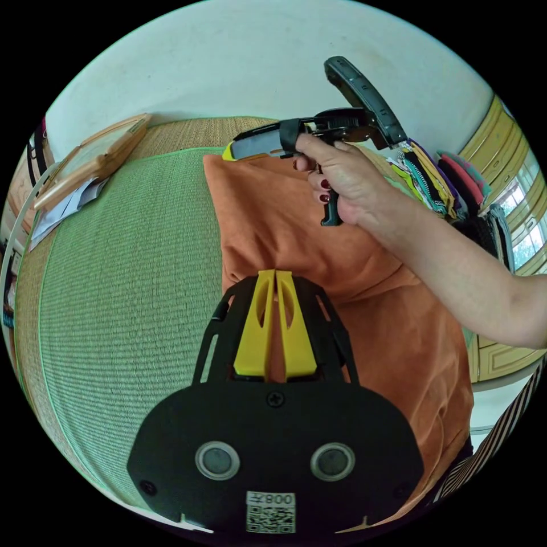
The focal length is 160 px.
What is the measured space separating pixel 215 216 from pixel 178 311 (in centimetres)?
13.8

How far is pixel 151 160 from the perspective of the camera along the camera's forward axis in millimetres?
233

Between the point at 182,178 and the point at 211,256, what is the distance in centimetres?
17.7

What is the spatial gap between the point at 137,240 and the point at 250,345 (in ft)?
0.731

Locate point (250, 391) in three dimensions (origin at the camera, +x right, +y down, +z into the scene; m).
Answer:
(-0.009, 0.040, 0.049)

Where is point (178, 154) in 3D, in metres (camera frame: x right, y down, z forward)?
(-0.211, -0.271, 0.251)

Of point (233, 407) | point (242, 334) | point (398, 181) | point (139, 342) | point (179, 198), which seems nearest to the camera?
point (233, 407)

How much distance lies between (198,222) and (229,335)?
18.6 centimetres

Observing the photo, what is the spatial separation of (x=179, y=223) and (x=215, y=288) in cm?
11.1

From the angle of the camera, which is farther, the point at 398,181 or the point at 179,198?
the point at 398,181

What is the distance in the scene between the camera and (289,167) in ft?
0.880

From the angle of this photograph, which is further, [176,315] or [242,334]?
[176,315]

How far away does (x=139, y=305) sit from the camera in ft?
0.481

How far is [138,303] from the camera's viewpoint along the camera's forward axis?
14.7 centimetres

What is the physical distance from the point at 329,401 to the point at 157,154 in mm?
485

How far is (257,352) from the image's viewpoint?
69 millimetres

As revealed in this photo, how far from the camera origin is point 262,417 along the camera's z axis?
0.041 meters

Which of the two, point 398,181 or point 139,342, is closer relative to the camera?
point 139,342

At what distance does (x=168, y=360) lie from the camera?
13.6cm

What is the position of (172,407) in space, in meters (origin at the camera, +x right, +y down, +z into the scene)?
(-0.037, 0.047, 0.040)

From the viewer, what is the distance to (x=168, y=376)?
129 mm

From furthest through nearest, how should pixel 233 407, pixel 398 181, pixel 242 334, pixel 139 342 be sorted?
pixel 398 181, pixel 139 342, pixel 242 334, pixel 233 407

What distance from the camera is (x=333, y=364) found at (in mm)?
63
